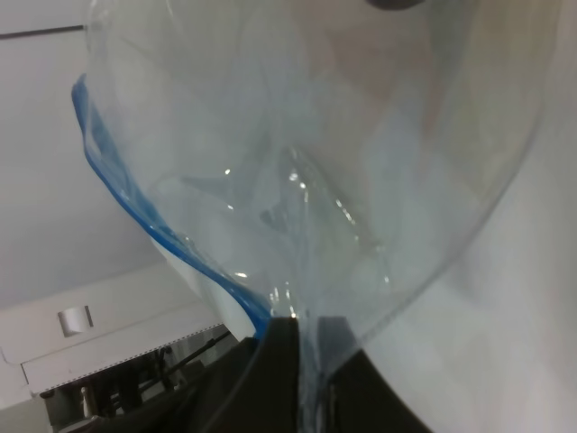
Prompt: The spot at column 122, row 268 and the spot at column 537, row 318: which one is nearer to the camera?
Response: spot at column 537, row 318

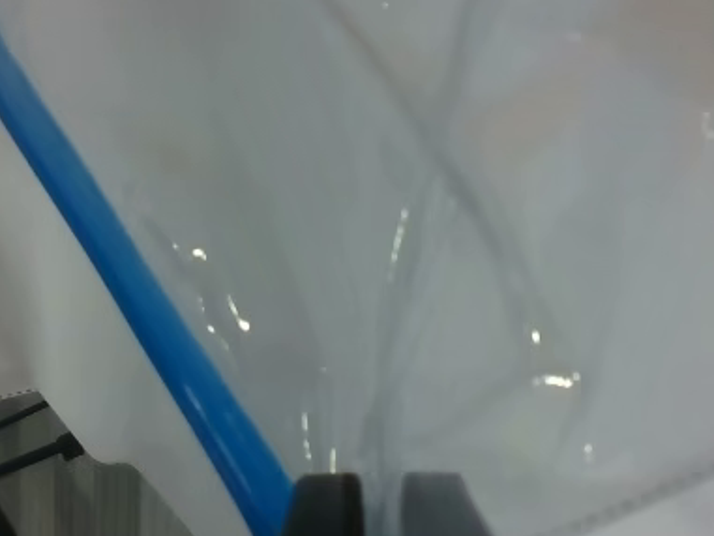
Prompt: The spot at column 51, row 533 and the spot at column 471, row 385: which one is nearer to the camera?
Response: spot at column 471, row 385

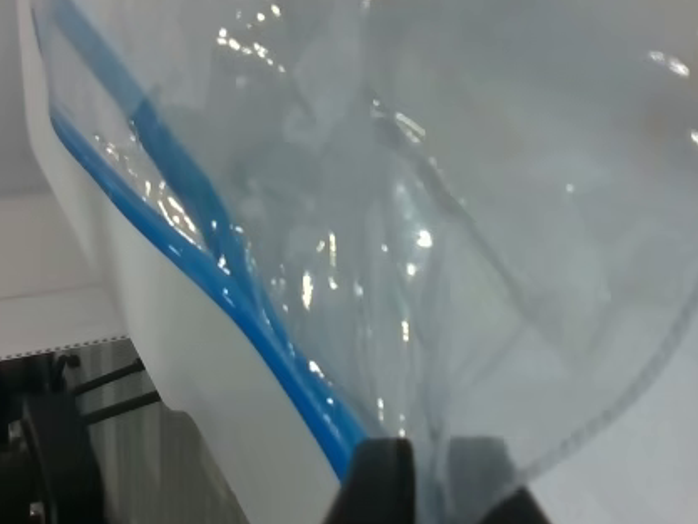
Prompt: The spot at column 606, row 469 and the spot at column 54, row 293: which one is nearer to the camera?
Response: spot at column 606, row 469

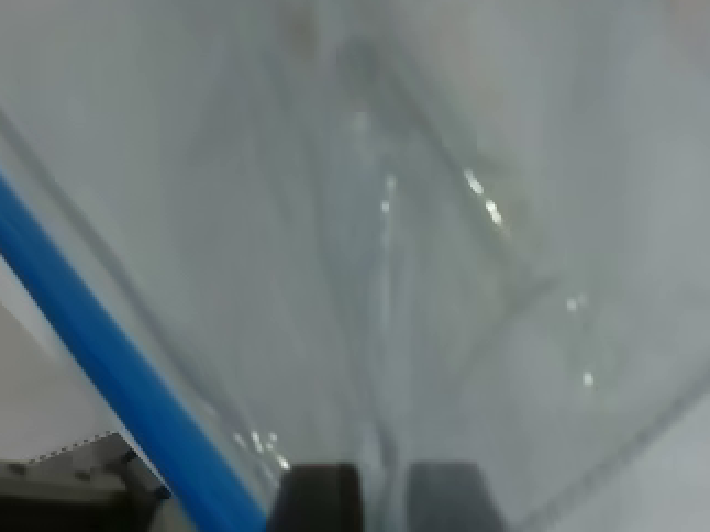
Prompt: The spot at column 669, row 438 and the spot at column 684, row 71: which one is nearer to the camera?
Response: spot at column 684, row 71

